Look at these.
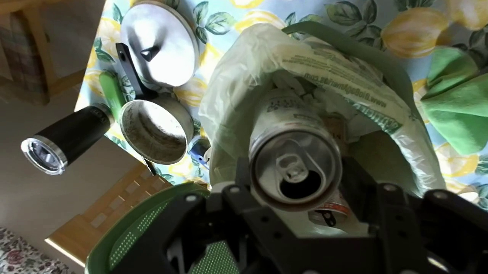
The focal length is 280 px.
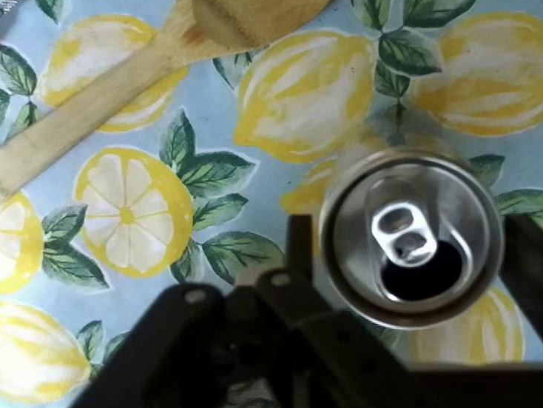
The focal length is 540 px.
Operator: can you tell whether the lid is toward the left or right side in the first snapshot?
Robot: left
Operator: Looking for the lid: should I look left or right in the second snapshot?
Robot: right
